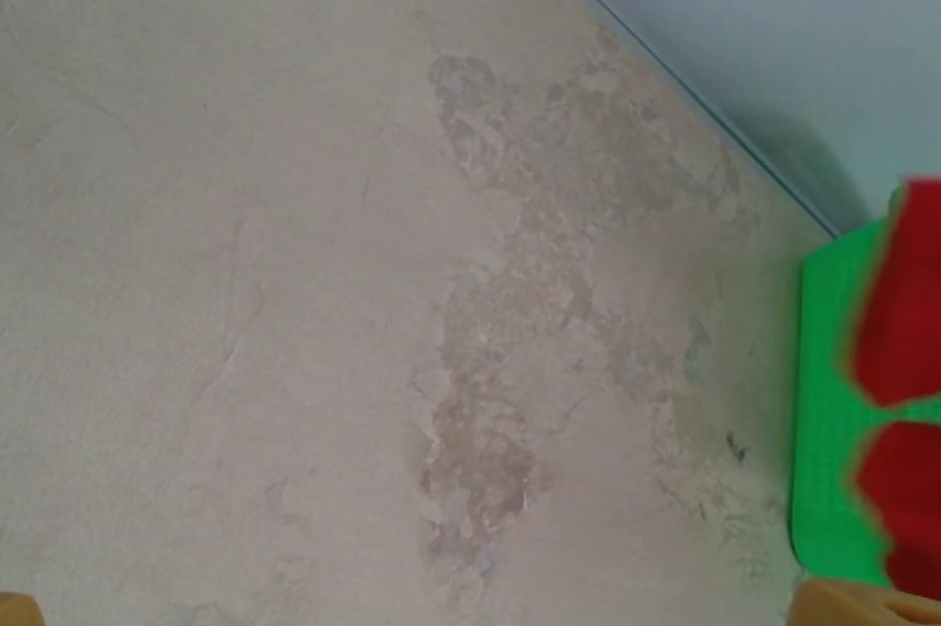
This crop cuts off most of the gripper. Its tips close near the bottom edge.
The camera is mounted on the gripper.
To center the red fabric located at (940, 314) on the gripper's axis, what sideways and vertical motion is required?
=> 218 millimetres to the right and 48 millimetres down
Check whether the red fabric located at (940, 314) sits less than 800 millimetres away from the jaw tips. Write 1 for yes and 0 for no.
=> 1
